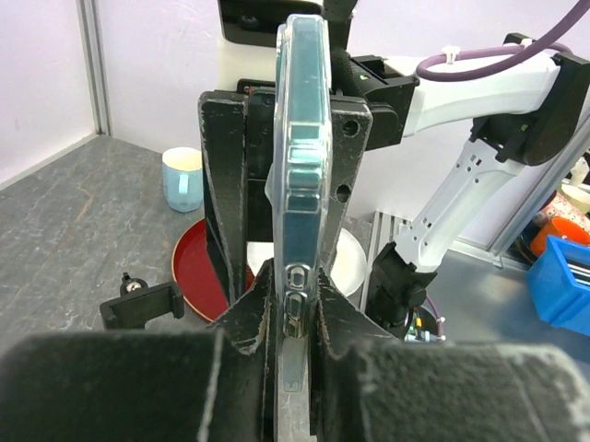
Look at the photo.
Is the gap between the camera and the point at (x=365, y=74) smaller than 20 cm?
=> nope
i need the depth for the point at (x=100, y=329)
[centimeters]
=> 50.9
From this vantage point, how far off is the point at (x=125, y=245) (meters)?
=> 0.636
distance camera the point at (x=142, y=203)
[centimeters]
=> 72.8
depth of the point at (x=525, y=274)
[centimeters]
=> 80.4
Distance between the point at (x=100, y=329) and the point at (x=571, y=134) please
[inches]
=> 25.5
